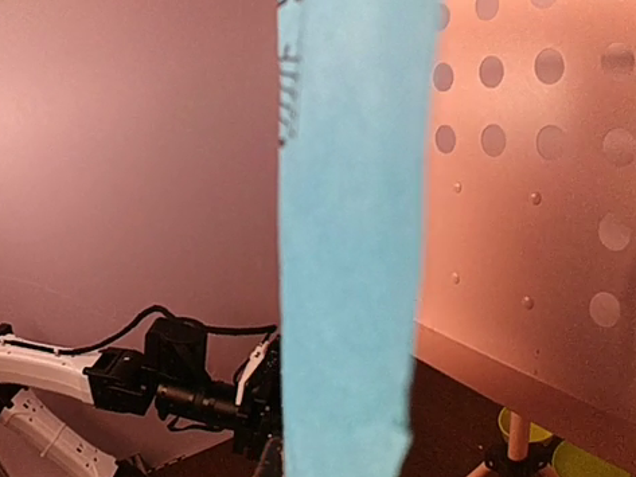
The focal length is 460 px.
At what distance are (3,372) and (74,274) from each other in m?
0.252

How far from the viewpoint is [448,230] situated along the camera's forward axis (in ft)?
1.013

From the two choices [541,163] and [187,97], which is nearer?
[541,163]

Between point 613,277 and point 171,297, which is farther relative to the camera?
point 171,297

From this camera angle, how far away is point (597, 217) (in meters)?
0.212

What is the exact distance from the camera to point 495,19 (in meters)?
0.239

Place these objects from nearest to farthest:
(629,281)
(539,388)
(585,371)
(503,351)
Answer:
(629,281)
(585,371)
(539,388)
(503,351)

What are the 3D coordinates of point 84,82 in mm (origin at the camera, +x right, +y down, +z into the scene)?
(-393, -260, 667)

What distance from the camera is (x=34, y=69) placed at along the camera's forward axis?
616mm

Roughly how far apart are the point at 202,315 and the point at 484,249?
681mm

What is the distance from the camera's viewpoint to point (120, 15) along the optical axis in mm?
674

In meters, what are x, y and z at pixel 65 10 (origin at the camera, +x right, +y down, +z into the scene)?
(-0.426, -0.385, 0.621)

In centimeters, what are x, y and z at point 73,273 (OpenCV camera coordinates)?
(-42.5, 6.6, 71.6)

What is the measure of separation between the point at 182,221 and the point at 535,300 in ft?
2.213

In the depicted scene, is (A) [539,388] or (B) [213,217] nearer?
(A) [539,388]

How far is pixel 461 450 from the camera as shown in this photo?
2.387ft

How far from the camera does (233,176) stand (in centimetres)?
84.5

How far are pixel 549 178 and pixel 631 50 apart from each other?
8.6 centimetres

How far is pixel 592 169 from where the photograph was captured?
210mm

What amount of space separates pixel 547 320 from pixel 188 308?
0.715m

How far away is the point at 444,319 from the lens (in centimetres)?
32.5

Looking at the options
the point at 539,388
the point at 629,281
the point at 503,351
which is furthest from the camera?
the point at 503,351

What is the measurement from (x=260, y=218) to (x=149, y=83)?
1.095 ft
